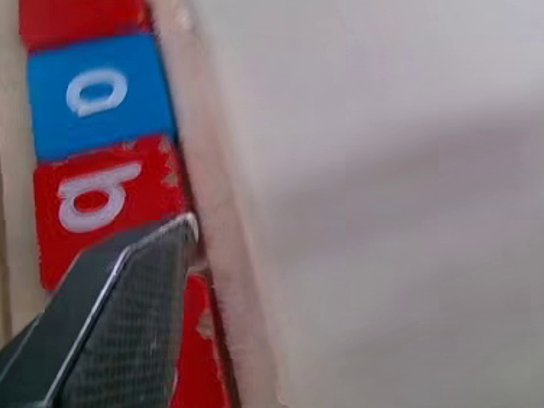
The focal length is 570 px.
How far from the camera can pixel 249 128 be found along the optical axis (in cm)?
13.8

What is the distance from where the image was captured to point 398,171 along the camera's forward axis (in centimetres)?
12.8

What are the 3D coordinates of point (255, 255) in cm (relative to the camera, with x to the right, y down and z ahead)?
(-0.3, 1.1, 12.4)

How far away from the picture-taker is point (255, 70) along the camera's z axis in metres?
0.14

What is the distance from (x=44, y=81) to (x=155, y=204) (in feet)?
0.15

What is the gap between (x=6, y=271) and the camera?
128mm

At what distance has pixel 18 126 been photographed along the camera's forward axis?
0.469ft

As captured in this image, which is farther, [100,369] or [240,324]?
[240,324]

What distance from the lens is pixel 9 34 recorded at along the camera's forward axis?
156mm

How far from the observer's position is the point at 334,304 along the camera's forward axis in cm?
11.8

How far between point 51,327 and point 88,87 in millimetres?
88

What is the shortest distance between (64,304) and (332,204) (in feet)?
0.23

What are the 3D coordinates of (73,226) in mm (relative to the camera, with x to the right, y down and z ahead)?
(-41, 5, 125)

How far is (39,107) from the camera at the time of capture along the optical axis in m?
0.14

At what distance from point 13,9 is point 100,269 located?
114 millimetres

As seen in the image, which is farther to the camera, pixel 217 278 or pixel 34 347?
pixel 217 278

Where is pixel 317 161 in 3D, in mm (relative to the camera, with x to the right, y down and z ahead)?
(11, -10, 132)

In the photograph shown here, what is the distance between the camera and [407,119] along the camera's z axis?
0.14 meters

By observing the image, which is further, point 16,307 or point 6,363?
point 16,307

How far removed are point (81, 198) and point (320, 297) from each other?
55 millimetres
